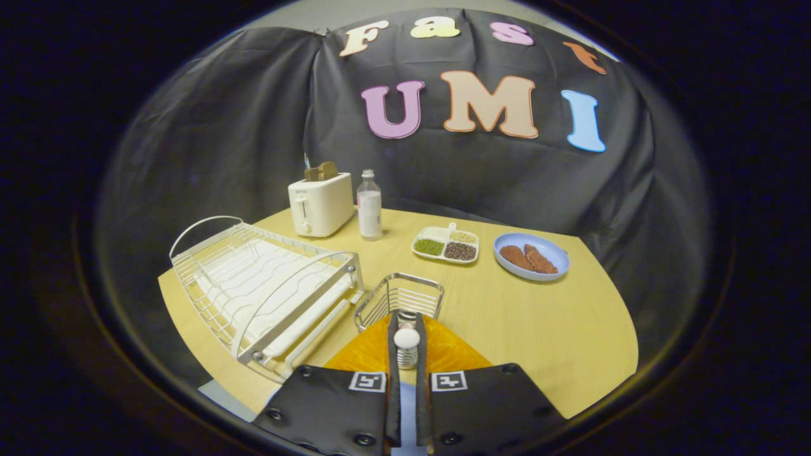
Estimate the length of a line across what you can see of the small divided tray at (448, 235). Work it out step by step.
True span ~ 16.0 cm
Edges: (417, 236), (478, 247)
Apparent span = sqrt((478 - 417)**2 + (247 - 236)**2) = 62 px
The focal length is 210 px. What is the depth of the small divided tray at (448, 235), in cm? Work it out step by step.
Depth = focal length * true span / apparent span = 210 * 16.0 / 62 = 54.2 cm
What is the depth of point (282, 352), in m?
0.205
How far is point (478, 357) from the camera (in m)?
0.082
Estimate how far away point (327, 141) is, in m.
0.860
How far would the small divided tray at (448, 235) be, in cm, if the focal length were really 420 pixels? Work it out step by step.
Depth = focal length * true span / apparent span = 420 * 16.0 / 62 = 108.4 cm
